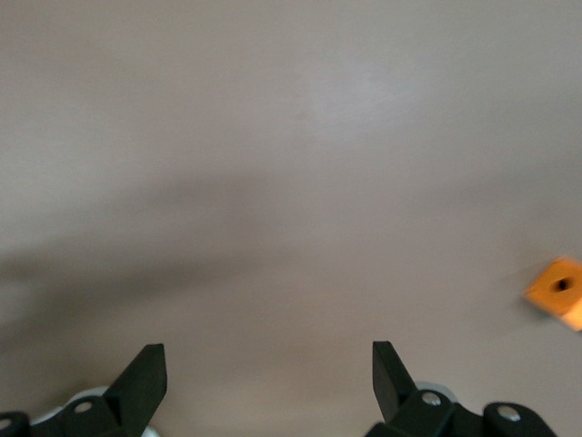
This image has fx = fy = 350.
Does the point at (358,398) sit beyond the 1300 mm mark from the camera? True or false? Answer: False
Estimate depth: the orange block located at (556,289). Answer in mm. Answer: About 475 mm
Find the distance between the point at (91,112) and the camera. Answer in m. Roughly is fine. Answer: About 0.42 m
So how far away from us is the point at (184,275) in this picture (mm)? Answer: About 470 mm
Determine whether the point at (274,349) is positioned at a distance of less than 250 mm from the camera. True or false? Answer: False
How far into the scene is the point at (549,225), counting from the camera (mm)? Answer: About 494 mm
